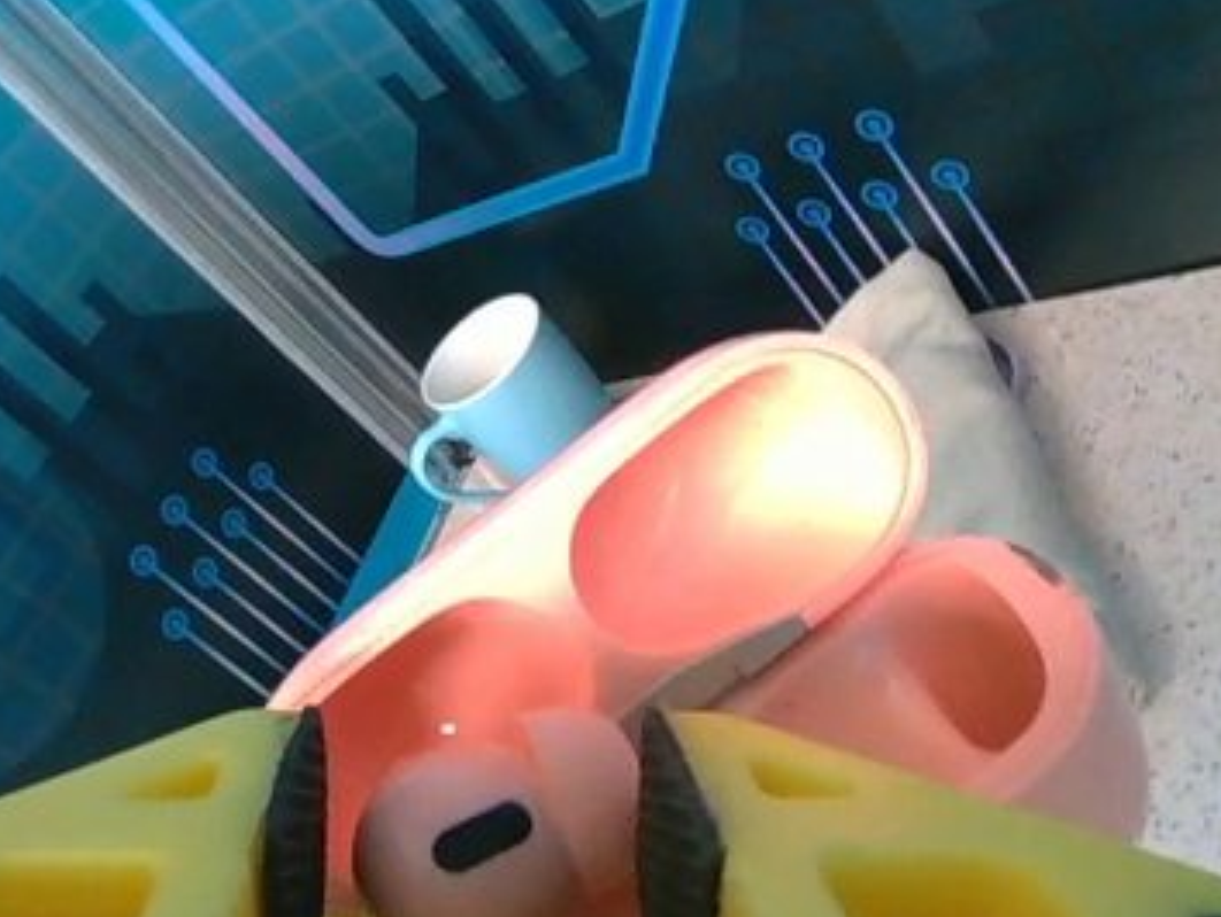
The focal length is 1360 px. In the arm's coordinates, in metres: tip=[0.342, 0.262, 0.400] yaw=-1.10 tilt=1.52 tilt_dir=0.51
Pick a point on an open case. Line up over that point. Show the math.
Open case: pixel (788, 491)
Going straight down, the gripper lands at: (544, 832)
Error right in the picture ≈ 0.025 m
Error up in the picture ≈ 0.019 m
Picture right, in the arm's axes = (cos(yaw), sin(yaw)) = (cos(-1.10), sin(-1.10)) = (0.454, -0.891)
Picture up, in the arm's axes = (-sin(yaw), cos(yaw)) = (0.891, 0.454)
Move = error right × picture right + error up × picture up = 0.025 × (0.454, -0.891) + 0.019 × (0.891, 0.454) = (0.028, -0.014) m
New position = tip + move = (0.342, 0.262) + (0.028, -0.014) = (0.370, 0.248) m
Distance to move = √(0.028² + (-0.014)²) = 0.031 m
Lined up already (within 0.02 m)? 0.031 ≥ 0.02, so no
